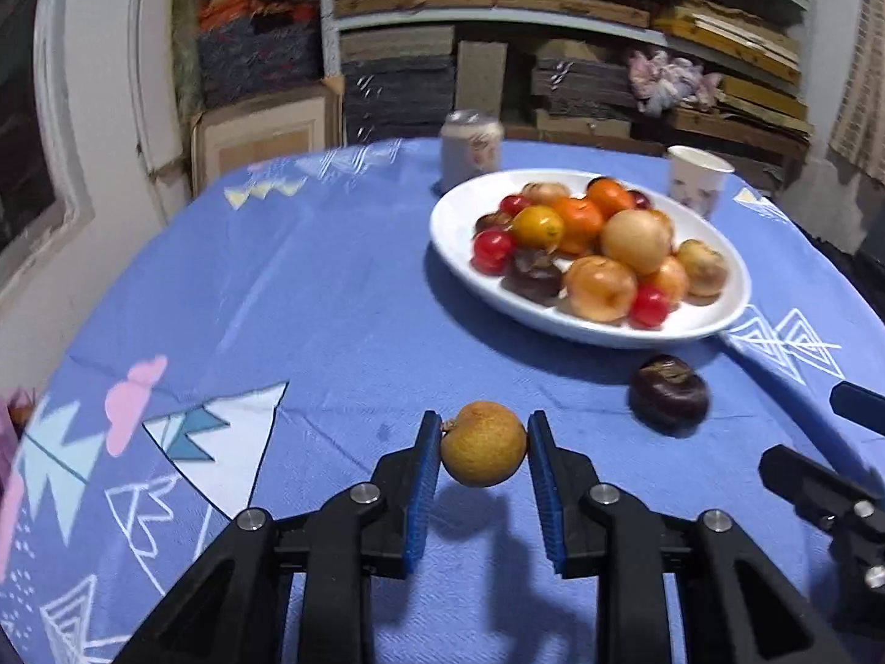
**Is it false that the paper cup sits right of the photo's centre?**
no

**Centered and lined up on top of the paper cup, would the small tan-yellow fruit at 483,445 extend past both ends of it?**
no

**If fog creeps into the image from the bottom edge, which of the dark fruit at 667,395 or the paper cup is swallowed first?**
the dark fruit

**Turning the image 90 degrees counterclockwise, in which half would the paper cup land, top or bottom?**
top

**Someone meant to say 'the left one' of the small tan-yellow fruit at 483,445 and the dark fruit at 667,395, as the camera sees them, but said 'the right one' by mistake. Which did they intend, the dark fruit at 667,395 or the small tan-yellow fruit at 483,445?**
the small tan-yellow fruit

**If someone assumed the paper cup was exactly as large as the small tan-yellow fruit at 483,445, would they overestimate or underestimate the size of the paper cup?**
underestimate

